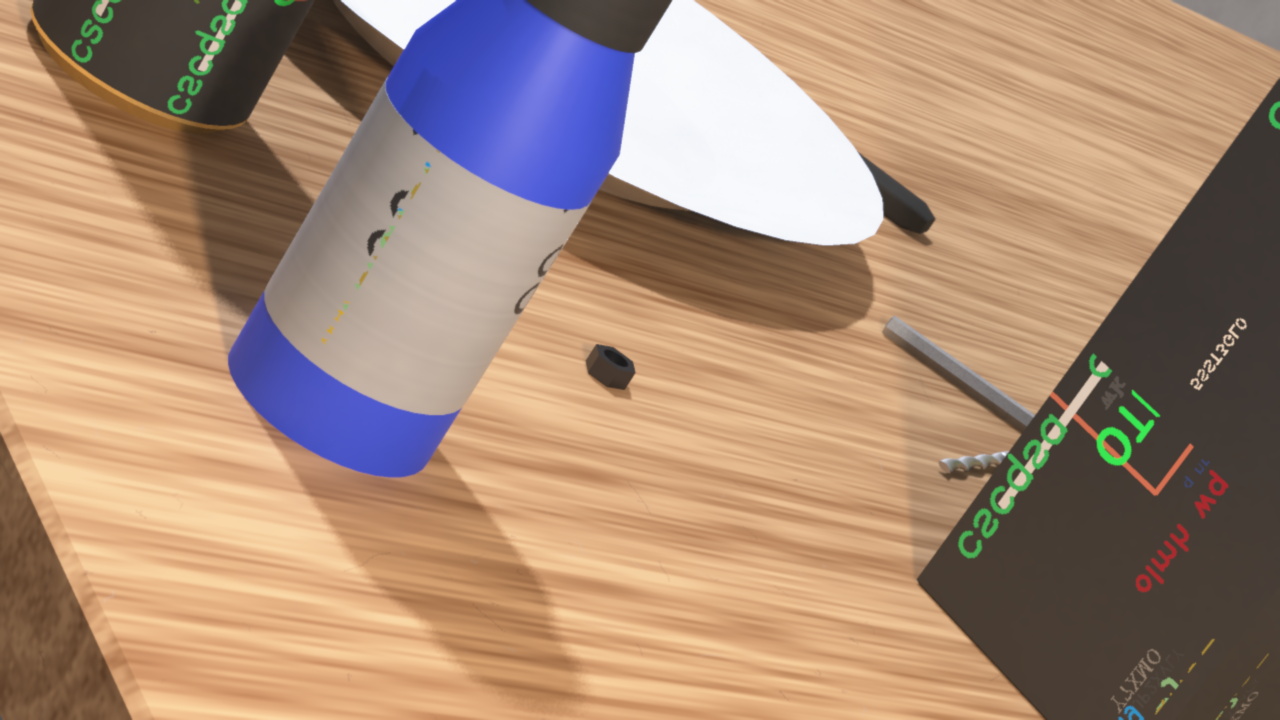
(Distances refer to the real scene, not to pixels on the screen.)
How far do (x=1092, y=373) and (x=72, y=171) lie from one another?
0.216m

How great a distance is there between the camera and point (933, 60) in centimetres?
104.7

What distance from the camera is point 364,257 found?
462 millimetres

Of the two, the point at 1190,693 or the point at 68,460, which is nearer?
the point at 68,460

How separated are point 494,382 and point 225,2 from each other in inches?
3.85

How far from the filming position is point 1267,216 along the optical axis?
0.530m

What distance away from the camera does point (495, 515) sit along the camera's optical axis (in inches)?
19.43

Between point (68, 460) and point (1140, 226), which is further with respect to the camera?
point (1140, 226)

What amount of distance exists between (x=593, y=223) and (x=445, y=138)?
211 mm

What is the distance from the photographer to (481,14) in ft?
1.489

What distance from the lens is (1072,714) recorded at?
54.9 cm

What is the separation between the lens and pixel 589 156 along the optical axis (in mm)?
458

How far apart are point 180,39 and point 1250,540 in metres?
0.244

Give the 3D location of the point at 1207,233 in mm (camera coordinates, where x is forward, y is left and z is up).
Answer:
(539, -117, 26)

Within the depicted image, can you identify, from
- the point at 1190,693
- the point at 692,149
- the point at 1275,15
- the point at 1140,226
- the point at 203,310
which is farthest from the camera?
the point at 1275,15

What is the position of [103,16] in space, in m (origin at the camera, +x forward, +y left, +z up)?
(0.548, 0.113, 0.072)

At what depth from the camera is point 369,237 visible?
0.461m
